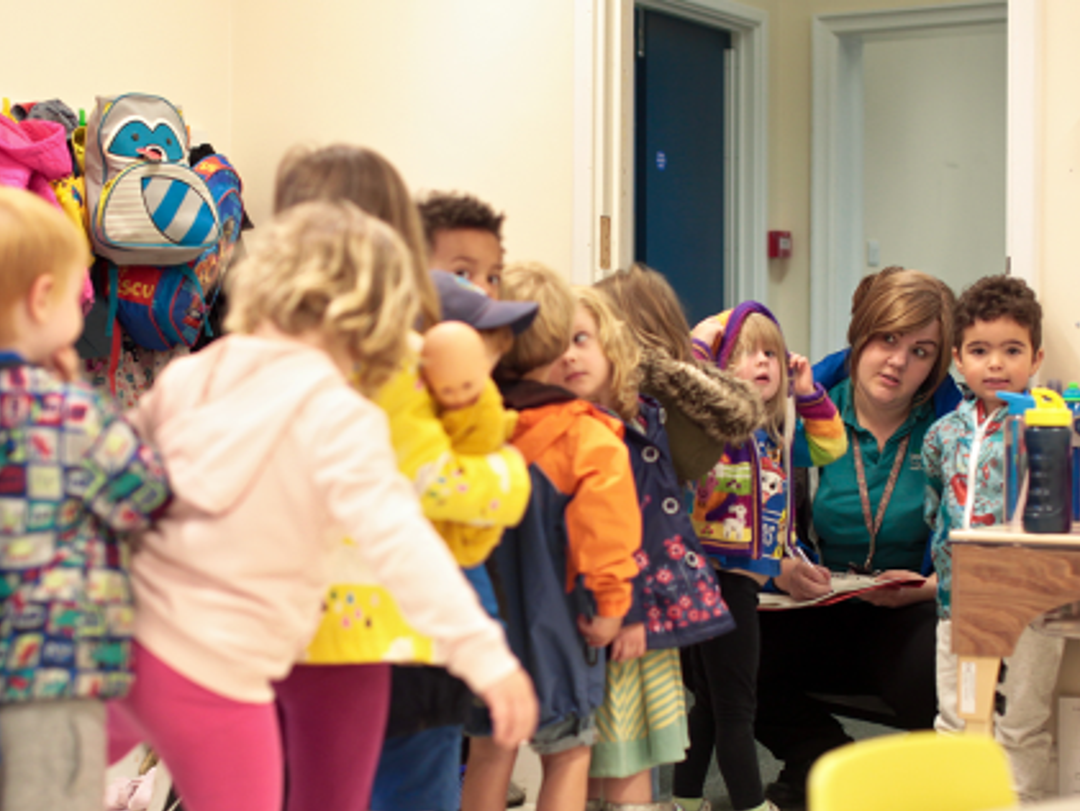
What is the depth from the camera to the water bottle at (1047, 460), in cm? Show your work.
Edge pixels: (1048, 388), (1045, 532)
Physical size across the line of sight ≈ 22.8 cm
Size in pixels = √((1048 − 1045)² + (532 − 388)²) = 144 px
Focal length ≈ 1510 px
Depth = focal length × physical size ÷ size in pixels = 1510 × 22.8 ÷ 144 = 239.1 cm
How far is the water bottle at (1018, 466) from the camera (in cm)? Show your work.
Edge pixels: (1009, 391), (1016, 524)
Physical size across the line of sight ≈ 22.2 cm
Size in pixels = √((1016 − 1009)² + (524 − 391)²) = 133 px
Depth = focal length × physical size ÷ size in pixels = 1510 × 22.2 ÷ 133 = 252.0 cm
